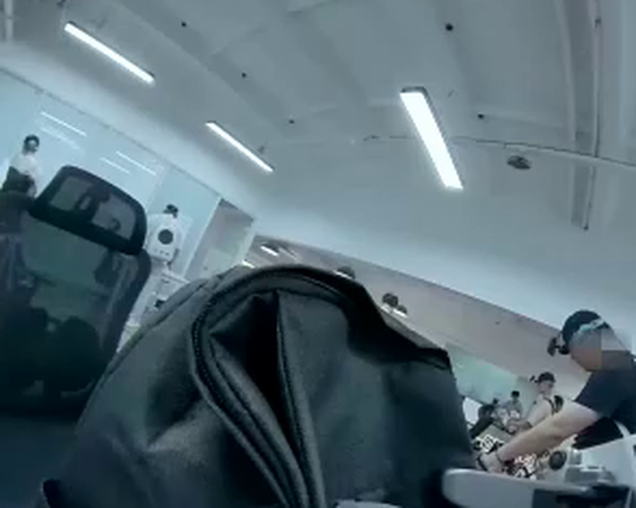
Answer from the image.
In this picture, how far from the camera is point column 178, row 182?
5.25 meters

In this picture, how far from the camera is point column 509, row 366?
4.20 meters

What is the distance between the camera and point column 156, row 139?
4.91 meters

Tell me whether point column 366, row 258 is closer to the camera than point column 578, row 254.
no

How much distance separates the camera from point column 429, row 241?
4.25 meters

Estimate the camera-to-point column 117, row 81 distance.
4.33 meters

